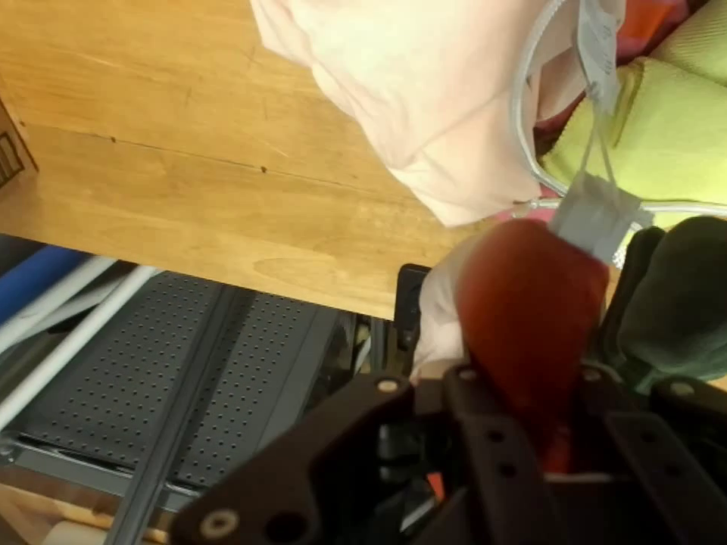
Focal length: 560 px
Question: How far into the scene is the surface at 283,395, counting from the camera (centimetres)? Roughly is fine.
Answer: About 120 cm

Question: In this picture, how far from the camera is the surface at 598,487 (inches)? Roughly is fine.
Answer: About 4 in

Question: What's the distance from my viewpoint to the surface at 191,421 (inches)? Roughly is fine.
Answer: About 42 in

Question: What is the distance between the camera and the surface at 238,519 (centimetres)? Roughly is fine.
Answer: About 8 cm

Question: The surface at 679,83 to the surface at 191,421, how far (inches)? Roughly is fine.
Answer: About 40 in

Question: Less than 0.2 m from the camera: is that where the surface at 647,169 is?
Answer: Nope

